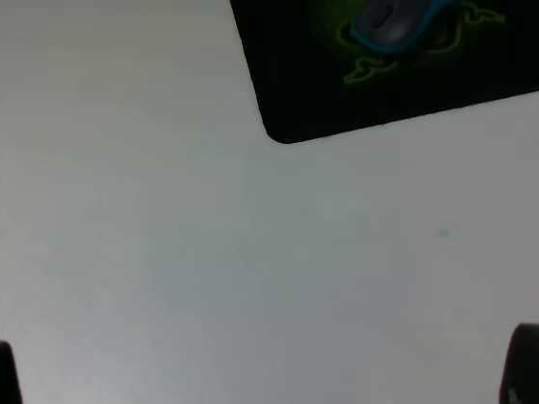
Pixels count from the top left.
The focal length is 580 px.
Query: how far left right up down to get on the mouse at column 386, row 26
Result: 12 cm right, then 4 cm up
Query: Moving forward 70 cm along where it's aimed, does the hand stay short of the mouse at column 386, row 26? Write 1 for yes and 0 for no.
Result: 0
